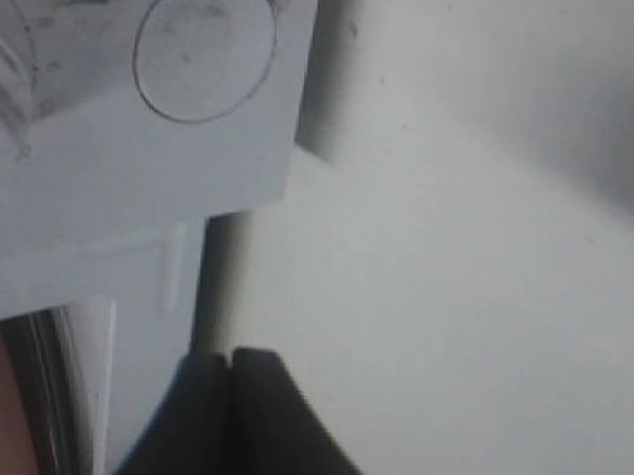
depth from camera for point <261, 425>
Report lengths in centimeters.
9.5 cm
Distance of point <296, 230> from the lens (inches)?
10.0 in
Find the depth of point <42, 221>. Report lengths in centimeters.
18.3 cm
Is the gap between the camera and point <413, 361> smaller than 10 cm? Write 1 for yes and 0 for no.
0
